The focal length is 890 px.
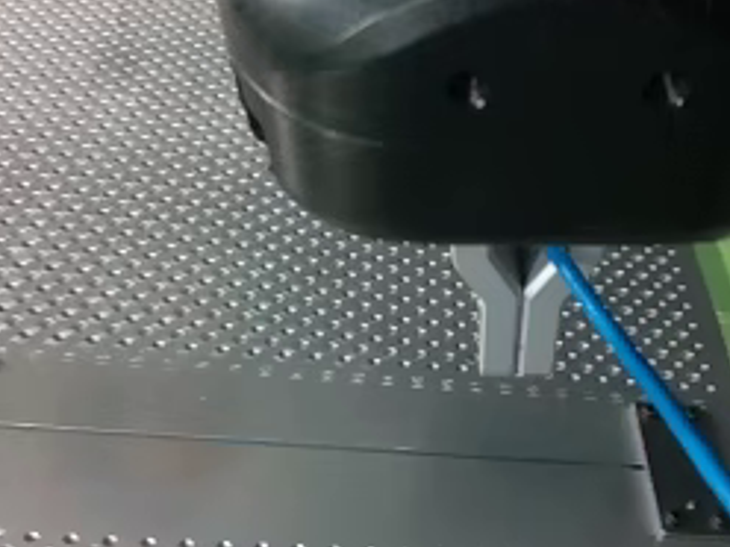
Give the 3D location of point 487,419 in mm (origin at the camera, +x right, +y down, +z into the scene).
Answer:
(79, 95, 575)

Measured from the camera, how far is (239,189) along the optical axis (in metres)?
0.708

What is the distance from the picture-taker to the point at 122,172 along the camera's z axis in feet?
2.322

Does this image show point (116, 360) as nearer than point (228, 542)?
No

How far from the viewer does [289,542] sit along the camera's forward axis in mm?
501

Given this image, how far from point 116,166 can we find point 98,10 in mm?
227

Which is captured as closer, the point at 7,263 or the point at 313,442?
the point at 313,442

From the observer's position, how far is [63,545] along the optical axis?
0.488 meters

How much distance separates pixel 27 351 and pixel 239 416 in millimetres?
138

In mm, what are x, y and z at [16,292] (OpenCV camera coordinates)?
(-226, 13, 610)

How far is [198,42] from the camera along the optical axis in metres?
0.847

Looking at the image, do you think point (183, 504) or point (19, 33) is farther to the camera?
point (19, 33)

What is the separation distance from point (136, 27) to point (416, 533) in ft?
1.824

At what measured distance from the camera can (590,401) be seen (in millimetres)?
594

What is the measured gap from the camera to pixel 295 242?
0.674 meters

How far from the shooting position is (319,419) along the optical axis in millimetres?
562

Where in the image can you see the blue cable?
(687, 445)

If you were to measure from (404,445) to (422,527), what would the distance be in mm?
57
